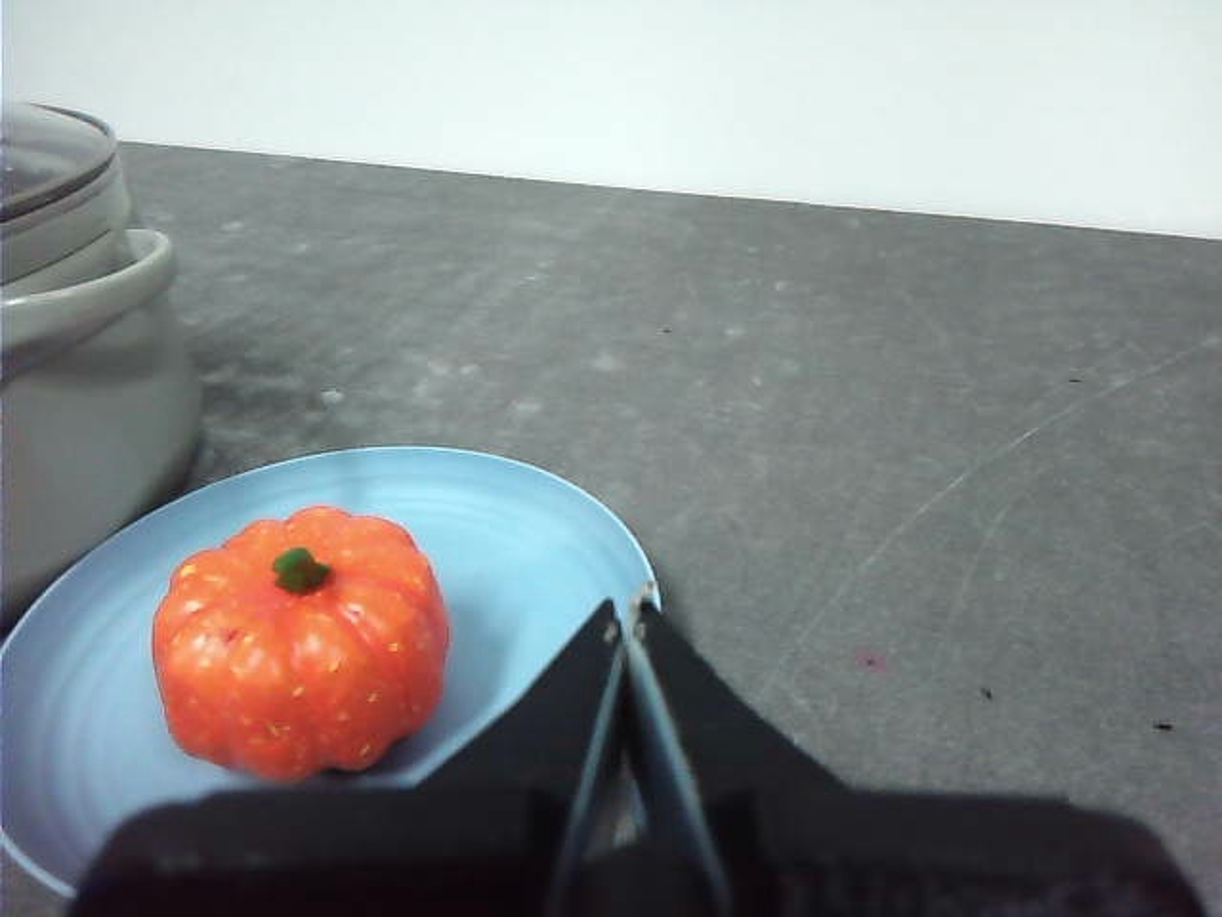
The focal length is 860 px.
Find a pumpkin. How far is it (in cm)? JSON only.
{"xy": [302, 631], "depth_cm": 22.5}
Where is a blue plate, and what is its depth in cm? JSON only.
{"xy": [527, 553], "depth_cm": 33.0}
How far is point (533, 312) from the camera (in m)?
0.536
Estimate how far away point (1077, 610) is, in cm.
31.3
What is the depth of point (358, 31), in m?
0.764
